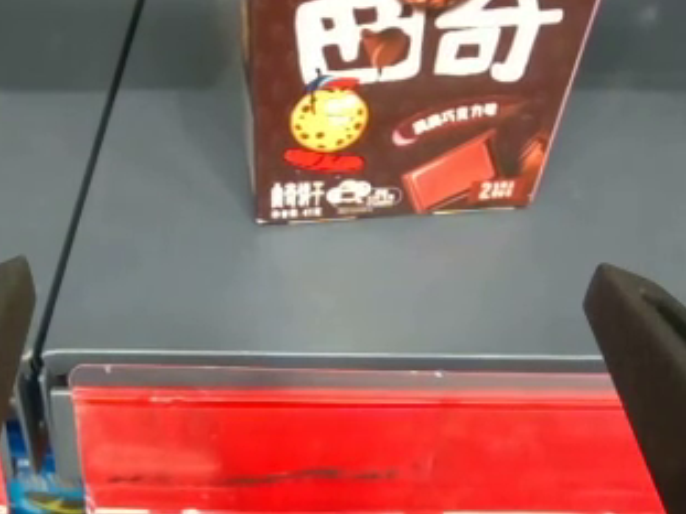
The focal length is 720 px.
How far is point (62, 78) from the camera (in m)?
0.29
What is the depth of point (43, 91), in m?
0.29
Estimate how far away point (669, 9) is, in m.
0.32
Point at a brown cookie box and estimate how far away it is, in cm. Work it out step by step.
Position in the image: (422, 9)
Endpoints: (248, 66), (574, 66)
Apparent size = 574 - 248 = 326 px
Actual size ≈ 9.2 cm
Distance from the camera = focal length * actual size / apparent size = 720 * 9.2 / 326 = 20.3 cm
